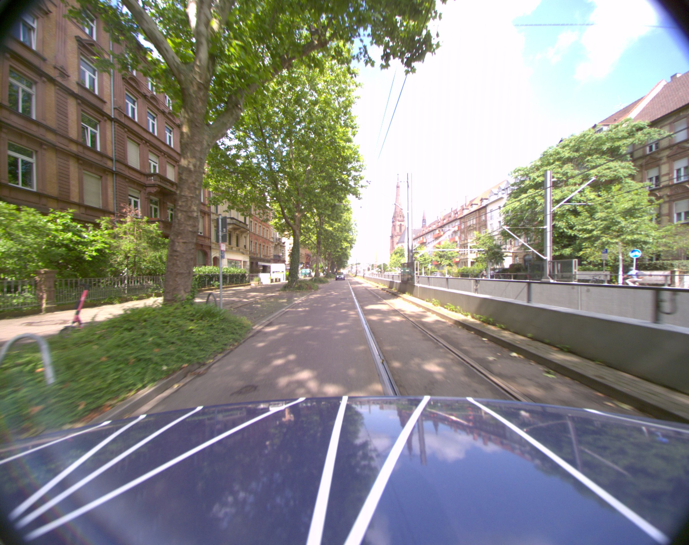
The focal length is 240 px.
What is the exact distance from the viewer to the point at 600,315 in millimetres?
10933

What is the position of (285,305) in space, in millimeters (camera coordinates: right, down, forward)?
(-3016, 1536, 12124)

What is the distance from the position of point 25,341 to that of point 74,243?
581cm

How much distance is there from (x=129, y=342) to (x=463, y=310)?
7.91 meters

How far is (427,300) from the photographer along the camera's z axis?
34.5 ft

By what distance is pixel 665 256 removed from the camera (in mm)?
23041

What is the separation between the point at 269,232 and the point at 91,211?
3678 centimetres

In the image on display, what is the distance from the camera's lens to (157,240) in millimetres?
12868

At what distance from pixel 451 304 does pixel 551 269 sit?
10028 millimetres

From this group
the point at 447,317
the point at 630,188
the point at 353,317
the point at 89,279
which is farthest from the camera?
the point at 630,188

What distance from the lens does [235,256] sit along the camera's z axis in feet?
115

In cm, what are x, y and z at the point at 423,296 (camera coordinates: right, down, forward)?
(356, 99, 1115)

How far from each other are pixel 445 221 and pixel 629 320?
69.8 metres

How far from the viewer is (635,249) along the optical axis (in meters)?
18.6

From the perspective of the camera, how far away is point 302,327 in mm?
7447

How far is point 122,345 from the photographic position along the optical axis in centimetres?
404

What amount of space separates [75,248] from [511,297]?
23597mm

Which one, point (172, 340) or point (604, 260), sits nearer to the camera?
point (172, 340)

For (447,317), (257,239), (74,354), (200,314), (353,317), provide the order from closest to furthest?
(74,354) < (200,314) < (447,317) < (353,317) < (257,239)

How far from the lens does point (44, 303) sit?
8.02 m

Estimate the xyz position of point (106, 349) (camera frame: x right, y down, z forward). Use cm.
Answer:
(-398, 123, 402)

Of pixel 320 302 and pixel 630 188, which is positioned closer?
pixel 320 302

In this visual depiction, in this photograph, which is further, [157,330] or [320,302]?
[320,302]
